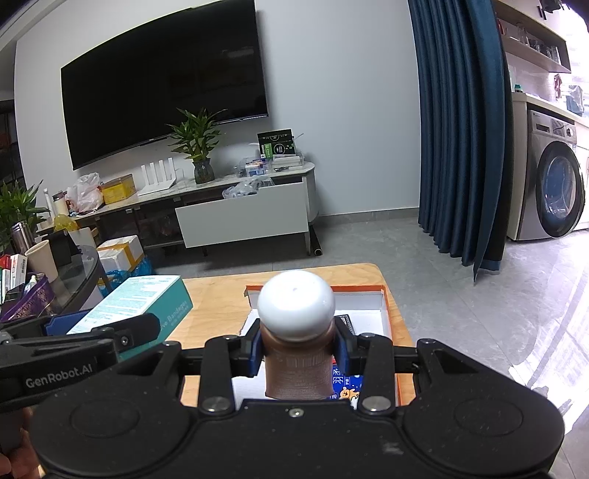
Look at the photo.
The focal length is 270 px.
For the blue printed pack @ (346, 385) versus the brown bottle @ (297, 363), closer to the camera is the brown bottle.
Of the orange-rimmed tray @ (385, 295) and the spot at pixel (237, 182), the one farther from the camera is the spot at pixel (237, 182).
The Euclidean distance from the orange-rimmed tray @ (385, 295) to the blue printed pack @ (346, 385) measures 7 inches.
